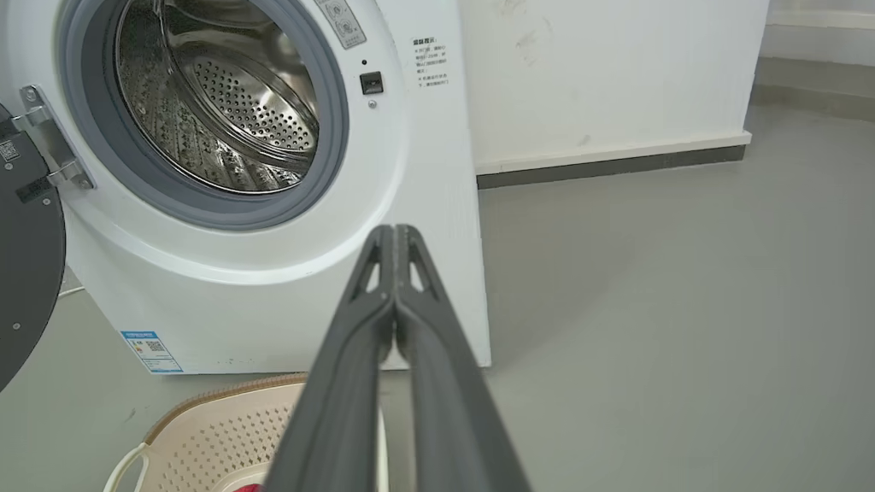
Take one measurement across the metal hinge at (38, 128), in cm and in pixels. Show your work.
Physical size ≈ 11.9 cm
Edge pixels: (19, 94), (69, 182)
Size in the image = √((69 − 19)² + (182 − 94)²) = 101 px
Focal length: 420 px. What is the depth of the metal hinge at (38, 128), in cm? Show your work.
Depth = focal length × physical size ÷ size in the image = 420 × 11.9 ÷ 101 = 49.5 cm
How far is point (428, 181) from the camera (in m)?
0.488
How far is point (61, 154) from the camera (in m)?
0.536
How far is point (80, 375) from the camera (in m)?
0.861
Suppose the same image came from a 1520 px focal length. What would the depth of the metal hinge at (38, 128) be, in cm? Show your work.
Depth = focal length × physical size ÷ size in the image = 1520 × 11.9 ÷ 101 = 179.1 cm
